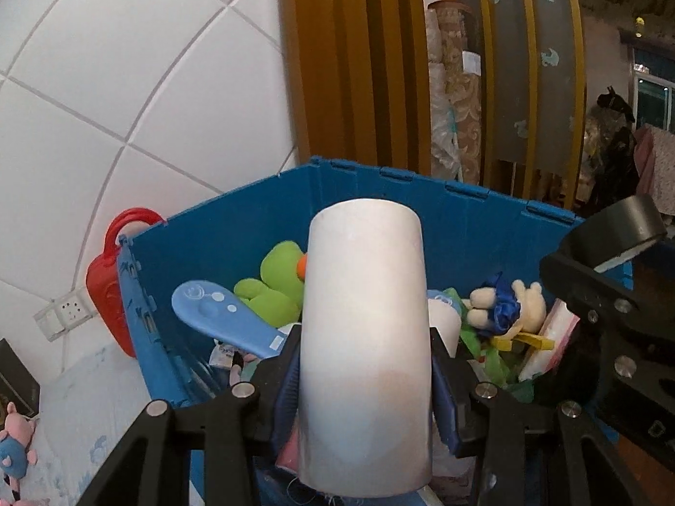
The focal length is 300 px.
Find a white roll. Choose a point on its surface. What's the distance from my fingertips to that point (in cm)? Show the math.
Where the fingertips would meet: pixel (360, 335), depth ≈ 13.1 cm
White roll: pixel (363, 399), depth ≈ 7.7 cm
Ahead = object depth - fingertip depth = 7.7 - 13.1 = -5.4 cm
Right of the fingertips ≈ 0.1 cm
Down from the fingertips ≈ 0.5 cm
Total distance = √(ahead² + right² + down²) = √((-5.4)² + 0.1² + 0.5²) = 5.4 cm
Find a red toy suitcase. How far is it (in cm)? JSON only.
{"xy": [108, 293], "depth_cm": 40.8}
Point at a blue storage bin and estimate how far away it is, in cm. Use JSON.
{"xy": [477, 232], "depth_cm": 37.3}
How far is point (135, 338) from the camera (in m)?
0.190
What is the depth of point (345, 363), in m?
0.082
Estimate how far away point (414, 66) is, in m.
0.788
